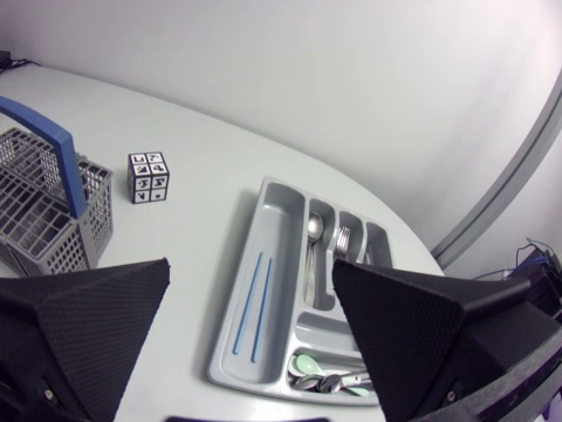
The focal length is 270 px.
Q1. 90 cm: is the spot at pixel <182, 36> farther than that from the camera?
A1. no

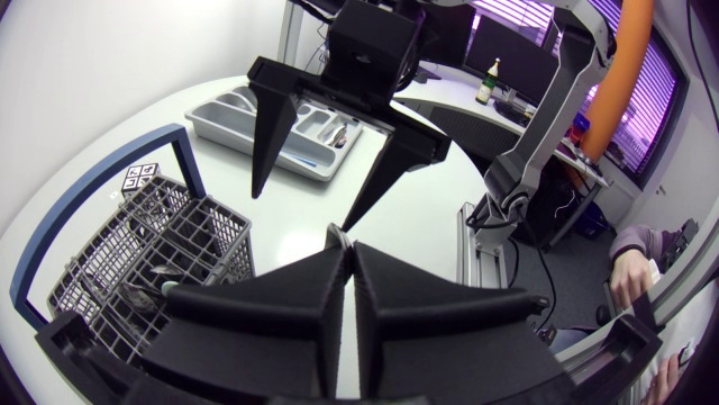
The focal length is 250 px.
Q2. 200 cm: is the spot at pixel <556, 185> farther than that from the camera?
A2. no

